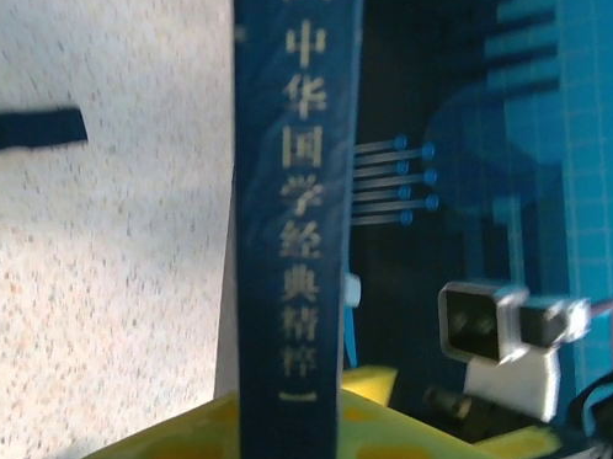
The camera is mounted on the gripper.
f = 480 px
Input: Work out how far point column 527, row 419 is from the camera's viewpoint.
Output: 245 mm
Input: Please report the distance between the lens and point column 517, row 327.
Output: 261 mm
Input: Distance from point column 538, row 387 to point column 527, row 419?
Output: 19 mm
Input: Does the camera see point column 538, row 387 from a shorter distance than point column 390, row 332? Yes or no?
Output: yes
